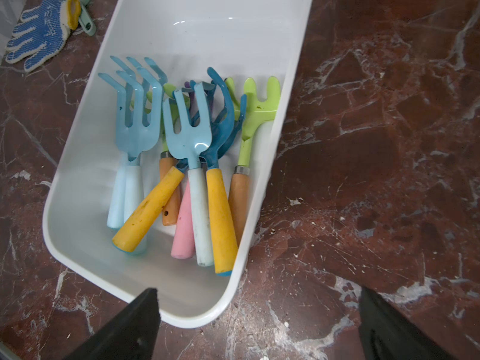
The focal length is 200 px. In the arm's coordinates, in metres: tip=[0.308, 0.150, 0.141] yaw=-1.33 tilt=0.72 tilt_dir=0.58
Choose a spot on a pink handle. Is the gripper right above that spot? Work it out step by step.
Pink handle: pixel (184, 241)
Where the gripper would land: (291, 257)
Gap right in the picture ≈ -0.117 m
Gap up in the picture ≈ 0.013 m
Picture right, in the arm's axes = (cos(yaw), sin(yaw)) = (cos(-1.33), sin(-1.33)) = (0.238, -0.971)
Picture up, in the arm's axes = (-sin(yaw), cos(yaw)) = (0.971, 0.238)
Move = gap right · picture right + gap up · picture up = -0.117 · (0.238, -0.971) + 0.013 · (0.971, 0.238) = (-0.015, 0.117) m
Target = tip + move = (0.308, 0.150) + (-0.015, 0.117) = (0.293, 0.267) m
Distance to move = √((-0.015)² + 0.117²) = 0.118 m
Lined up (within 0.02 m)? 0.118 ≥ 0.02, so no
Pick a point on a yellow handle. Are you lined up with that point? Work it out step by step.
Yellow handle: pixel (128, 238)
Where the gripper would land: (291, 257)
Gap right in the picture ≈ -0.168 m
Gap up in the picture ≈ 0.017 m
Picture right, in the arm's axes = (cos(yaw), sin(yaw)) = (cos(-1.33), sin(-1.33)) = (0.238, -0.971)
Picture up, in the arm's axes = (-sin(yaw), cos(yaw)) = (0.971, 0.238)
Move = gap right · picture right + gap up · picture up = -0.168 · (0.238, -0.971) + 0.017 · (0.971, 0.238) = (-0.023, 0.167) m
Target = tip + move = (0.308, 0.150) + (-0.023, 0.167) = (0.285, 0.317) m
Distance to move = √((-0.023)² + 0.167²) = 0.169 m
Lined up (within 0.02 m)? 0.169 ≥ 0.02, so no
